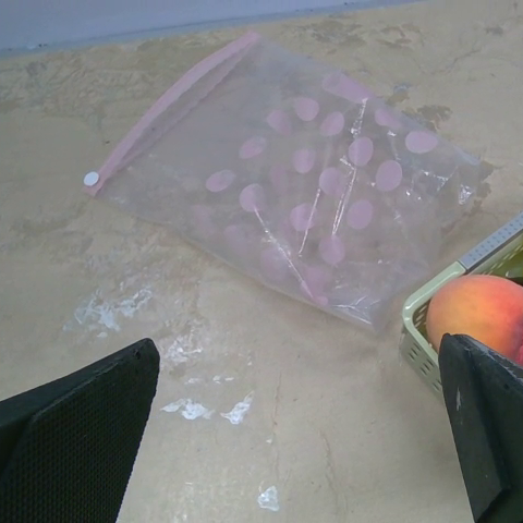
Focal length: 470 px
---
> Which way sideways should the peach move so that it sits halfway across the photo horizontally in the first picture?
Left.
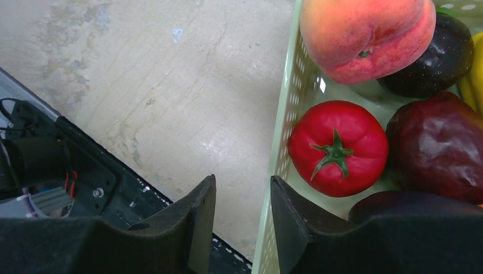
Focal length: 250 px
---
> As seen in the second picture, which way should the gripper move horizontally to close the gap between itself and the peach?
Right.
